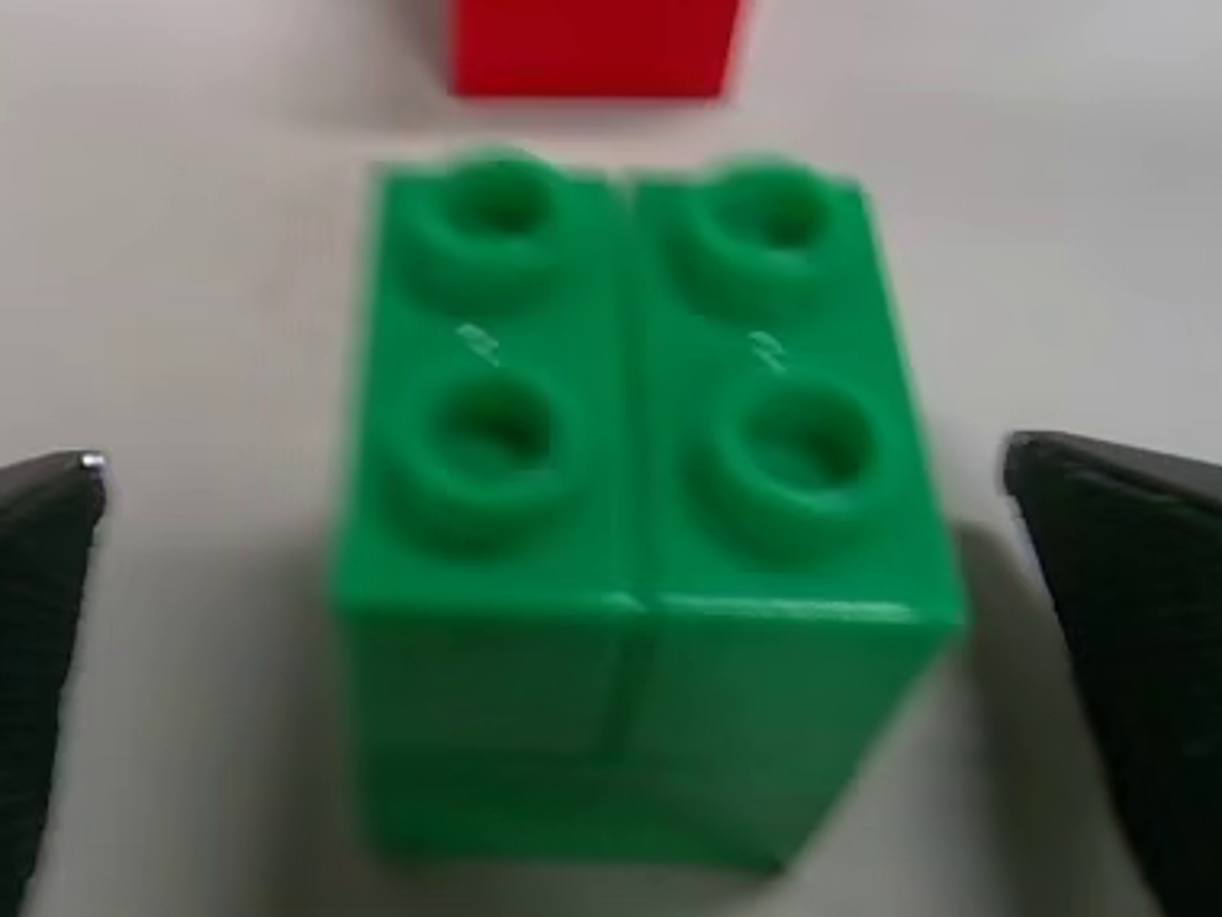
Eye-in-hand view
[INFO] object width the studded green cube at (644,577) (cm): 3.2
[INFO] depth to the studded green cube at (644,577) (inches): 2.6
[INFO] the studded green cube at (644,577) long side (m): 0.045
